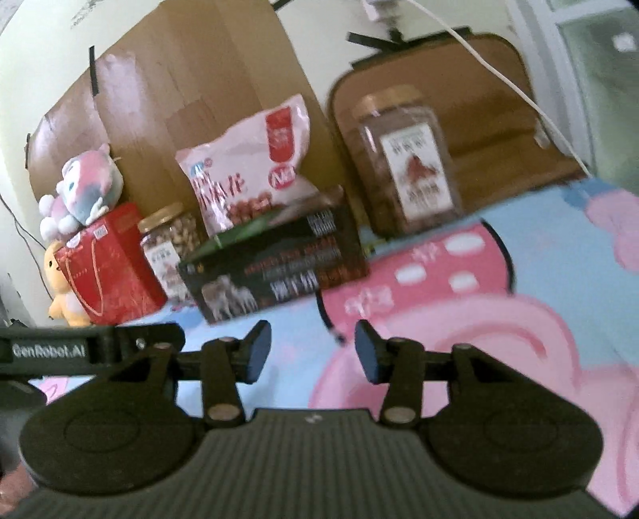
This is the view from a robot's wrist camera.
1. At what distance from the camera does point x=435, y=258 appear?
26.3 cm
2. Given point x=434, y=123 and point x=353, y=8, return the one closer to the camera.
Point x=434, y=123
3. Camera distance of point x=496, y=331?
15.6 cm
4. How far from the camera would you say point x=347, y=351 is?
20.2 cm
5. From where the camera stands, is point x=523, y=130 or point x=199, y=252 closer?
Point x=199, y=252
6. Based on this photo, what's the distance between point x=496, y=331 and point x=347, y=351?
10.3 cm
7. I'm wondering how far point x=523, y=130 is from point x=434, y=123.
26.1 cm
8. Distance from point x=435, y=258 to point x=199, y=252?
24.2 cm
